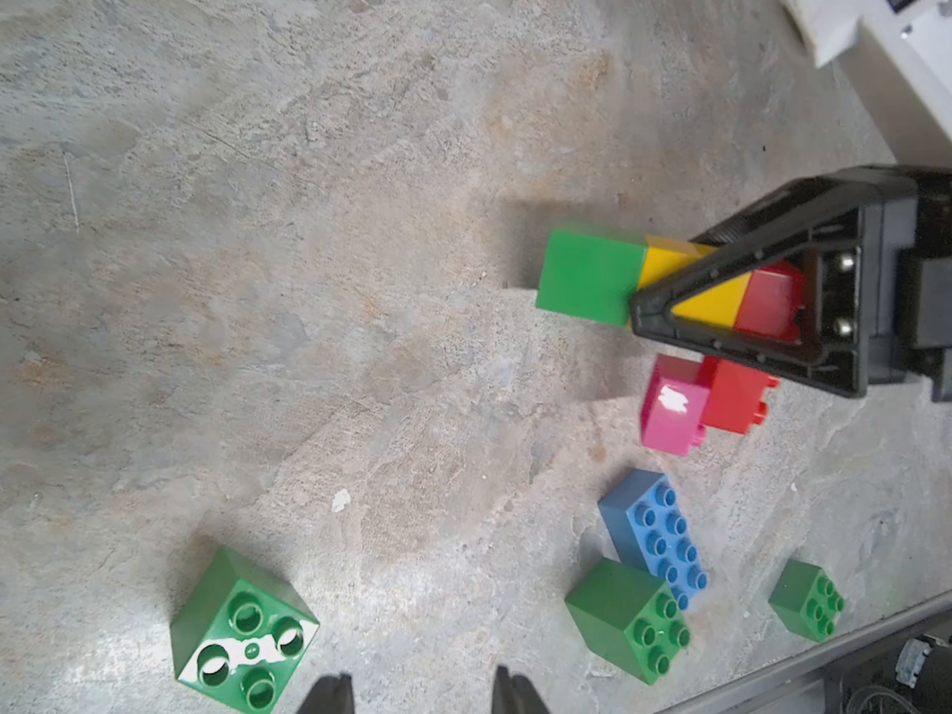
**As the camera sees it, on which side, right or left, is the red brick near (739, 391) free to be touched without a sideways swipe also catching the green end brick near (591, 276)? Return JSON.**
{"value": "right"}

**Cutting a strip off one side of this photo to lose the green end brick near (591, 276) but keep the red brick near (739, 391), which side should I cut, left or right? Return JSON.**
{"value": "left"}

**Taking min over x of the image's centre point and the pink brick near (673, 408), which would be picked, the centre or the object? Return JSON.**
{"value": "the centre"}

